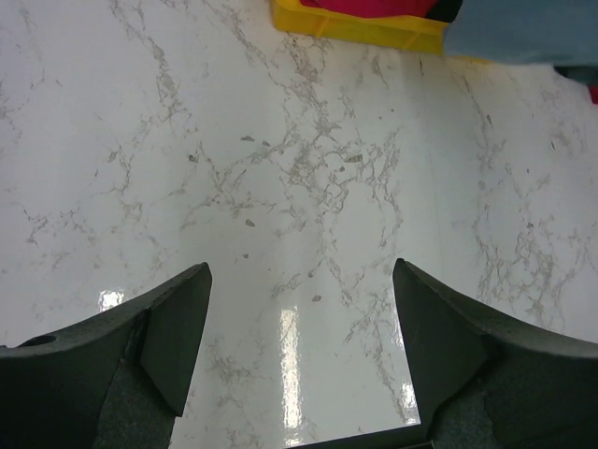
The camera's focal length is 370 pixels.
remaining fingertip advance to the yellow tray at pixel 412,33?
38.4 centimeters along the approach axis.
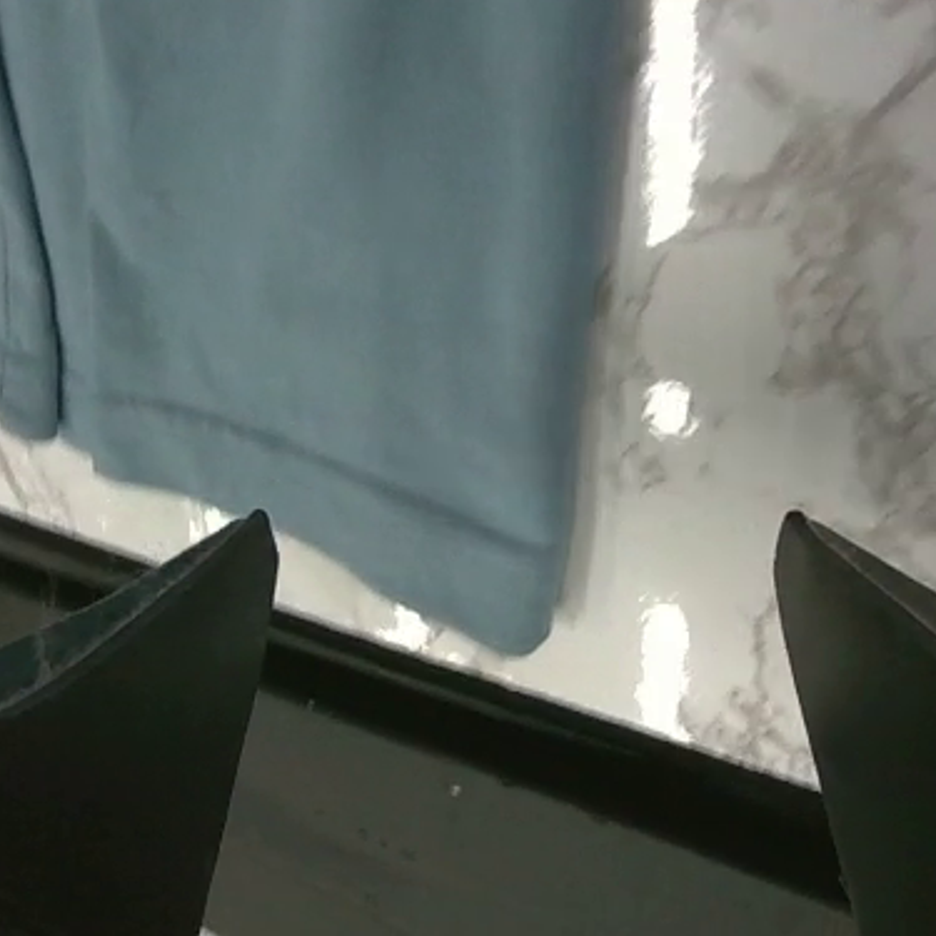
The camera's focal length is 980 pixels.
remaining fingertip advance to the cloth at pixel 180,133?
9.1 centimeters along the approach axis.
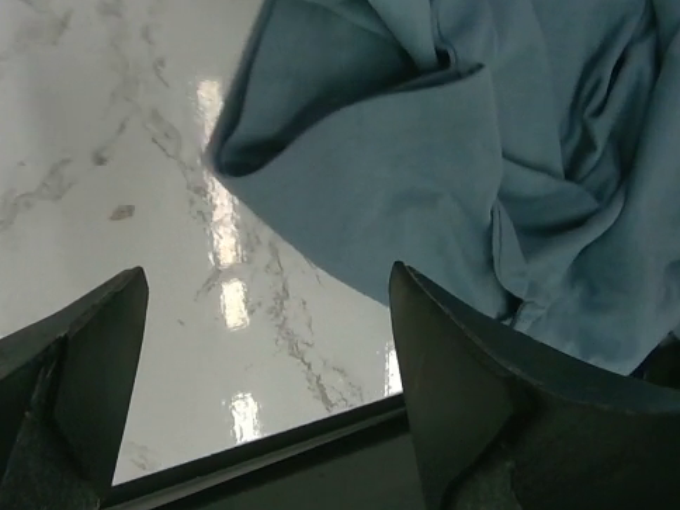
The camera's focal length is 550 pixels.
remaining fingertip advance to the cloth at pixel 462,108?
10.4 centimeters along the approach axis.
